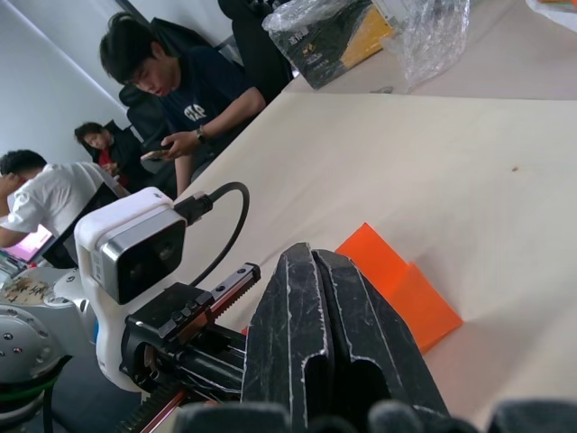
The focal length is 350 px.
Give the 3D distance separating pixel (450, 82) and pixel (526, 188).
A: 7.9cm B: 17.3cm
B: 17.3cm
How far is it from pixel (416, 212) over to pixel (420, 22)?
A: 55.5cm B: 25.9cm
B: 25.9cm
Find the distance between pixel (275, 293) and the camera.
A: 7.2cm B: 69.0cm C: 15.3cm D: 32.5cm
A: 7.2cm
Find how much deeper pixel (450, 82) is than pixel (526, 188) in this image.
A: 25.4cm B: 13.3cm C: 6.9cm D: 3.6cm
B: 13.3cm
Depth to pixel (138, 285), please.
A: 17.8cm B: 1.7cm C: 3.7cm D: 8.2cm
A: 17.8cm
